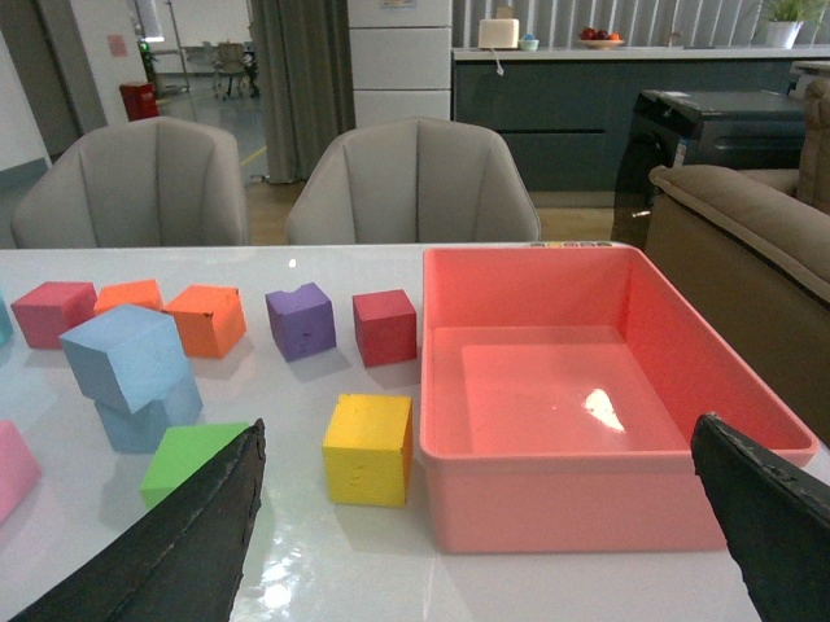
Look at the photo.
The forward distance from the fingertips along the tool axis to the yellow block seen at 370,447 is 200 millimeters.
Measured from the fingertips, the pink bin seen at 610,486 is 261 millimeters away.
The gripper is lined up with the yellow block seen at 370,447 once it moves 42 millimeters to the left and 199 millimeters down.
